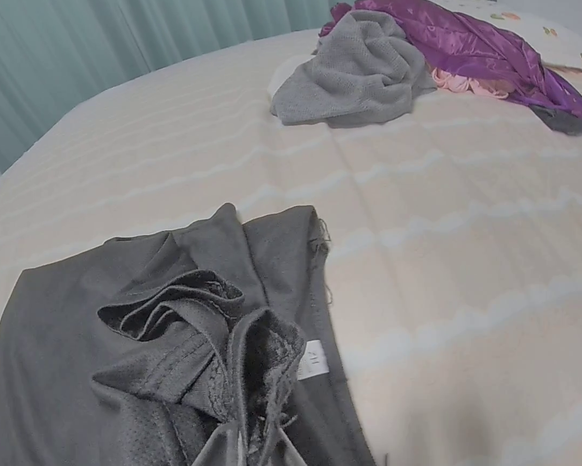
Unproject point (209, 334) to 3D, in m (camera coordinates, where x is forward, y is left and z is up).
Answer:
(0.122, 0.038, -0.048)

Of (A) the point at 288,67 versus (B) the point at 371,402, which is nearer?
(B) the point at 371,402

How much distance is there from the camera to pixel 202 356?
12.1 cm

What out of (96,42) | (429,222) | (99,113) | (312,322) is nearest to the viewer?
(312,322)

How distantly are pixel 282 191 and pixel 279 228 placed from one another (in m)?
0.07

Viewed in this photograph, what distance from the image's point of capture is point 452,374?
0.425ft

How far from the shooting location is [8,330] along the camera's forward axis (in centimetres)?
16.0

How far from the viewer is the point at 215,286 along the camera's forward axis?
0.16 meters

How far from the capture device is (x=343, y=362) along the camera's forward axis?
0.468 feet

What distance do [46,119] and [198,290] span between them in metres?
2.14

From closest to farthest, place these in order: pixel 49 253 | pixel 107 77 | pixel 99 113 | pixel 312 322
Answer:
1. pixel 312 322
2. pixel 49 253
3. pixel 99 113
4. pixel 107 77

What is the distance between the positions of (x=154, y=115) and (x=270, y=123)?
322mm

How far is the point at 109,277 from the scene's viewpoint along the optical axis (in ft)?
0.60

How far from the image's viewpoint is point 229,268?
17.7cm

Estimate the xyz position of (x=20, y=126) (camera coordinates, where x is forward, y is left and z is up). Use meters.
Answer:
(1.362, 1.819, 0.857)

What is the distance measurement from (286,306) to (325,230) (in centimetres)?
7.7

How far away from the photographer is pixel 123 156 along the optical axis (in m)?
0.41

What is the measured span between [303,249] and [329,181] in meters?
0.10

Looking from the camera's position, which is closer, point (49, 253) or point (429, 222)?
point (429, 222)

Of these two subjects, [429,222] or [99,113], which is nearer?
[429,222]

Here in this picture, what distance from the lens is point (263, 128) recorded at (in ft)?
1.16

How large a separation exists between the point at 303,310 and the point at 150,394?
0.10 m

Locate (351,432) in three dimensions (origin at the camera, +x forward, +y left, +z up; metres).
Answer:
(0.113, -0.033, -0.094)
